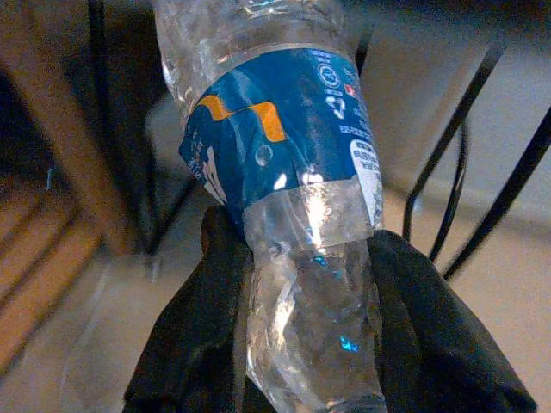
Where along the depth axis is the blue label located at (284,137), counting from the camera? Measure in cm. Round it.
About 8 centimeters.
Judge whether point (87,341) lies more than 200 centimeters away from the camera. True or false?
False.
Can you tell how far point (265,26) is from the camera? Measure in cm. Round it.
About 10 centimeters.
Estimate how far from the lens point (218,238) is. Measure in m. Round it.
About 0.08 meters.
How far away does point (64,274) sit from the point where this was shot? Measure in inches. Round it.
About 25 inches.
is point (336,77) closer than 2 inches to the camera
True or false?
False.
